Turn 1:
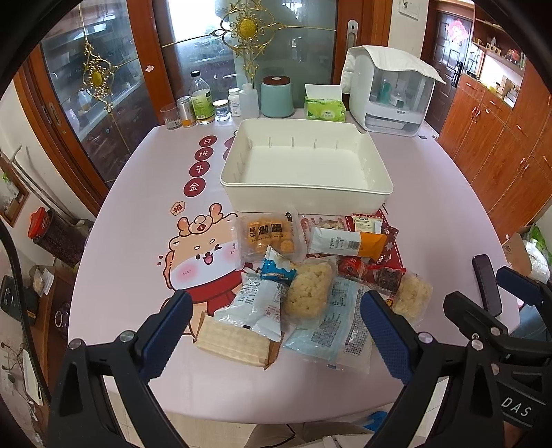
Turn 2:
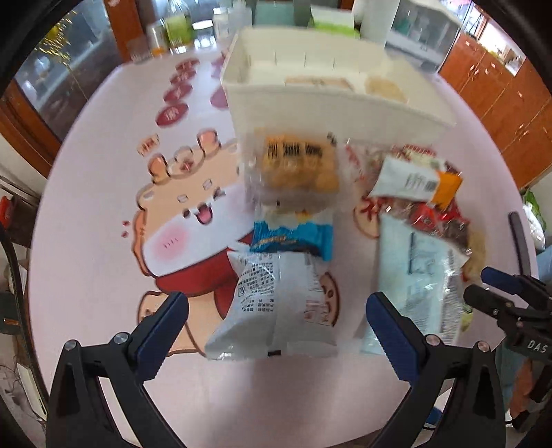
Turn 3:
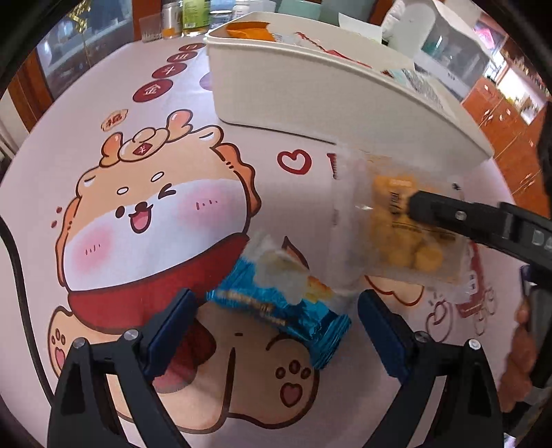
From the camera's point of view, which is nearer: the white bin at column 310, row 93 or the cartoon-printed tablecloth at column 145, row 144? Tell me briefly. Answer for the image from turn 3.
Going with the white bin.
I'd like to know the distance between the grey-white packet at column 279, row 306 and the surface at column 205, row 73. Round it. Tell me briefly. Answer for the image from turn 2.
Best guess: 43 centimeters.
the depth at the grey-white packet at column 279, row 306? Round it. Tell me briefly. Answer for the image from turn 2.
Around 13 centimeters.
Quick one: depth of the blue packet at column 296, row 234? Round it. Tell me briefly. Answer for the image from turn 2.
About 18 centimeters from the camera.
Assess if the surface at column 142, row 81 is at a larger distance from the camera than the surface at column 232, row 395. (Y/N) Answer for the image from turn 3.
Y
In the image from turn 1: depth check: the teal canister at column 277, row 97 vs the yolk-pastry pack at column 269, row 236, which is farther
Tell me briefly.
The teal canister, I'd say.
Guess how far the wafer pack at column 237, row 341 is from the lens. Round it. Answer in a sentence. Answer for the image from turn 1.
The wafer pack at column 237, row 341 sits about 28 centimeters away.
